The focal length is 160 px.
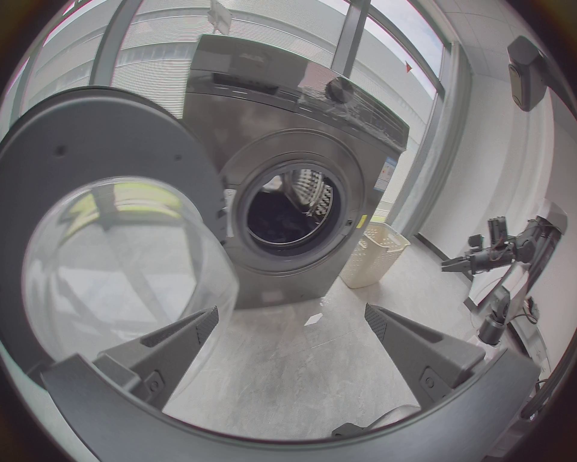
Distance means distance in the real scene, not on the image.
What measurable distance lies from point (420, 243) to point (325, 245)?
2.34 m

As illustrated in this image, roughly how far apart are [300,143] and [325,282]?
57.9 centimetres

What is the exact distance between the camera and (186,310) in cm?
25.9

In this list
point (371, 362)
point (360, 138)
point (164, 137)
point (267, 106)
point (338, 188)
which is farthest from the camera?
point (371, 362)

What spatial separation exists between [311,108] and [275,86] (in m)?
0.08

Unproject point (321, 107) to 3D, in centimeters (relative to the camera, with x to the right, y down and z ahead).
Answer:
(6.8, -25.1, 26.2)

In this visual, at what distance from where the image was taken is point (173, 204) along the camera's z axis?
0.561ft

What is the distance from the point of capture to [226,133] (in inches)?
9.94

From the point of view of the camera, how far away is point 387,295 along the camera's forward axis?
0.89 metres

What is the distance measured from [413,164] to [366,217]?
5.691ft

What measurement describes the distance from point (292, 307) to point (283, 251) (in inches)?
13.38

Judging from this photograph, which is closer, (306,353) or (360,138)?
(360,138)

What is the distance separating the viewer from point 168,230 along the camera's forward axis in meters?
0.18

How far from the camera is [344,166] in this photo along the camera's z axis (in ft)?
1.23

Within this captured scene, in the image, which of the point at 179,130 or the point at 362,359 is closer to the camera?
the point at 179,130

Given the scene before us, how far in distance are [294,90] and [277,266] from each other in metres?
0.48

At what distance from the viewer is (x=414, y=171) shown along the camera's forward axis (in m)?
1.48

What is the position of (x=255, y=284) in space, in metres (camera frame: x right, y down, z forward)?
(-0.116, 0.190, 0.536)

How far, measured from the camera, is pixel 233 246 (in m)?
0.42

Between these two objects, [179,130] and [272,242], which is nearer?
[179,130]

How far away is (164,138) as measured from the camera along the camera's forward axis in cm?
12.3

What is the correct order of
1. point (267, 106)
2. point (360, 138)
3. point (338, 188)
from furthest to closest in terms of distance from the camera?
point (338, 188)
point (360, 138)
point (267, 106)

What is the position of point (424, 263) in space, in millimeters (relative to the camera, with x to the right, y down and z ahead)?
(1581, 376, 1432)
